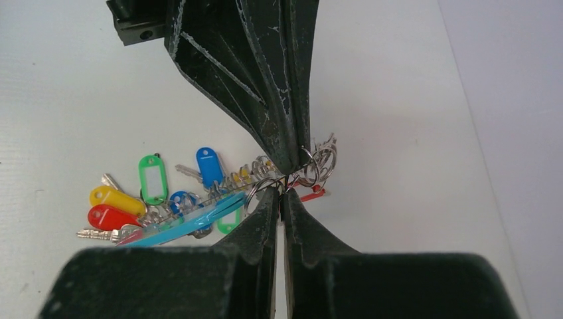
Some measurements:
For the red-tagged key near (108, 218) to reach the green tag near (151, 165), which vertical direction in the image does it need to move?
Up
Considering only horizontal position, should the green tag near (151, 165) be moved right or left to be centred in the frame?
Right
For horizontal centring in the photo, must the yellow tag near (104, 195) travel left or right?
Right
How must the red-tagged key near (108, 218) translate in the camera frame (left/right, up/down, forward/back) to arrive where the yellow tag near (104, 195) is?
0.7 cm to the left, 2.0 cm up and 0.6 cm forward
